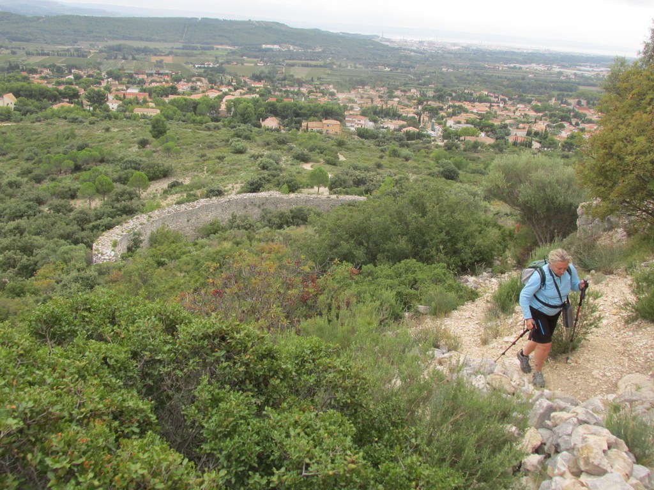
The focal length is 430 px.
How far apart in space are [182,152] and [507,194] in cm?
2218

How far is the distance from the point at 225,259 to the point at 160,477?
8.27 meters

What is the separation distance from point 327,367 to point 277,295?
10.6ft

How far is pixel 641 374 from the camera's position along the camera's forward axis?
13.0ft

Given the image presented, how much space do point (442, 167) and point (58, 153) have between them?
936 inches

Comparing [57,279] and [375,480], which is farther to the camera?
[57,279]

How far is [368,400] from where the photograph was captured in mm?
2957

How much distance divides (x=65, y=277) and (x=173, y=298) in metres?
5.89

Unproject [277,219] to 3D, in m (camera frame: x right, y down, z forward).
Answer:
(-2.02, -1.05, 17.42)

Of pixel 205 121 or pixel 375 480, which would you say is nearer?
pixel 375 480

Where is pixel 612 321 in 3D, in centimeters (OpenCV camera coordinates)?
(334, 90, 501)

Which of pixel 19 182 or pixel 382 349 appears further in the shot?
pixel 19 182

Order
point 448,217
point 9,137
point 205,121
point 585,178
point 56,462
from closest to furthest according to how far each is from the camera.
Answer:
point 56,462
point 585,178
point 448,217
point 9,137
point 205,121

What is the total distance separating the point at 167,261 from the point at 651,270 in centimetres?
1178

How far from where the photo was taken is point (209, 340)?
3.08 meters

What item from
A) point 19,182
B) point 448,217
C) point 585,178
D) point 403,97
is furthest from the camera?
point 403,97

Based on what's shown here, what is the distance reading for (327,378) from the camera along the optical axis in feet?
9.86

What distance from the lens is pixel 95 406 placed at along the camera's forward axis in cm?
232

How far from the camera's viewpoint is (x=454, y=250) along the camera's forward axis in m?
8.74

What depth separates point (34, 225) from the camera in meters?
15.7

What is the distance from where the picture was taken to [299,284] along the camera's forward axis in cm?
670

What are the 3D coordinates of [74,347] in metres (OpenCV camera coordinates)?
(-1.77, 0.72, 2.99)

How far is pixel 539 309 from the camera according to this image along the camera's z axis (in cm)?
415
